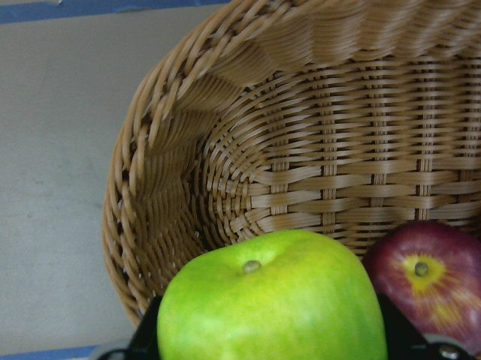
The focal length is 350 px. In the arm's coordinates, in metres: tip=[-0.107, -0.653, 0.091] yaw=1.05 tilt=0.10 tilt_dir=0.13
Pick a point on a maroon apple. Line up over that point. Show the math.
Maroon apple: pixel (425, 264)
Spot straight below the gripper: (252, 240)
Gap right in the picture ≈ 0.090 m
Gap up in the picture ≈ 0.003 m
Picture right, in the arm's axes = (cos(yaw), sin(yaw)) = (cos(1.05), sin(1.05)) = (0.498, 0.867)
Picture up, in the arm's axes = (-sin(yaw), cos(yaw)) = (-0.867, 0.498)
Move = gap right × picture right + gap up × picture up = 0.090 × (0.498, 0.867) + 0.003 × (-0.867, 0.498) = (0.042, 0.080) m
Target = tip + move = (-0.107, -0.653) + (0.042, 0.080) = (-0.065, -0.573) m
Distance to move = √(0.042² + 0.080²) = 0.090 m
Lined up to begin with (within 0.02 m)? 0.090 ≥ 0.02, so no
